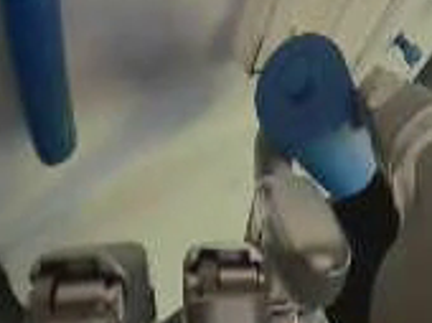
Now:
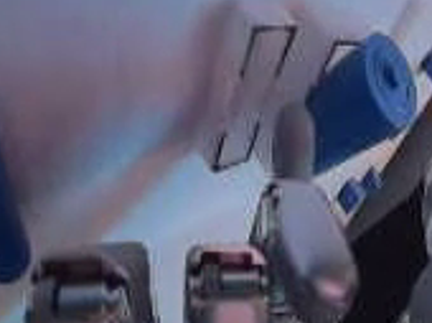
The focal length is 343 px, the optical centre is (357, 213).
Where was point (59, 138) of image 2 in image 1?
[111, 25]
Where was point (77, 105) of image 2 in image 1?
out of view
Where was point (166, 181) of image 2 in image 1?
[202, 83]
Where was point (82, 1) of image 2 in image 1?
out of view
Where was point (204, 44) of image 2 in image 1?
out of view
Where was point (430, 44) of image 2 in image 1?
out of view
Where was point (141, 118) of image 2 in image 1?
[187, 14]
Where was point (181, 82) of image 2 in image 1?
out of view
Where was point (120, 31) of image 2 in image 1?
out of view
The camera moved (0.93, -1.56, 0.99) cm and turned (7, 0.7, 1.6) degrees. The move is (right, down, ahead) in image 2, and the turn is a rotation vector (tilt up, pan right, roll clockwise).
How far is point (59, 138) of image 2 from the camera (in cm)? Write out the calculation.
In image 1: (111, 25)
Lens distortion: too large to triangulate
Depth by eye ≈ 7.5 cm
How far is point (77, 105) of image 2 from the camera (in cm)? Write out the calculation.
In image 1: out of view, so can't triangulate
Depth by eye ≈ 7.4 cm
